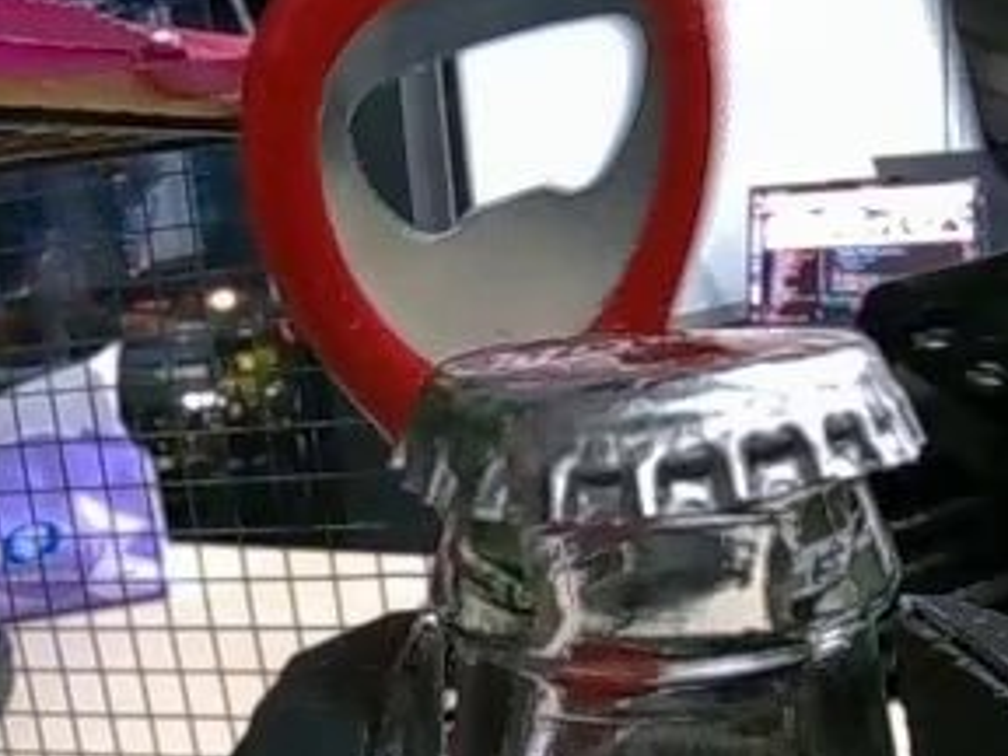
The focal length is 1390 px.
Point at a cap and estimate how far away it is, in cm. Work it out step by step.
Position in the image: (691, 421)
Edge pixels: (407, 438), (910, 414)
Size in the image = √((910 - 407)² + (438 - 414)²) = 504 px
True size ≈ 3.1 cm
Depth = focal length × true size / size in the image = 1390 × 3.1 / 504 = 8.5 cm
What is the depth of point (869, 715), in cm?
8.7
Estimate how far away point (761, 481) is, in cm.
7.9
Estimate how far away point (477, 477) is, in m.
0.083
